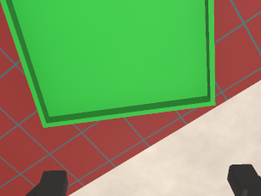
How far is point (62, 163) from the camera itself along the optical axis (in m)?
0.265

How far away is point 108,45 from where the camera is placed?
0.713ft

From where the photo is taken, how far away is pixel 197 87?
23.1 centimetres

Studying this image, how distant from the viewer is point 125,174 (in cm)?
27.1

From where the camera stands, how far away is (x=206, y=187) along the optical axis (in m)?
0.278

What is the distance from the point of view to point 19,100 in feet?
0.784

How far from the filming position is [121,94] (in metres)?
0.233
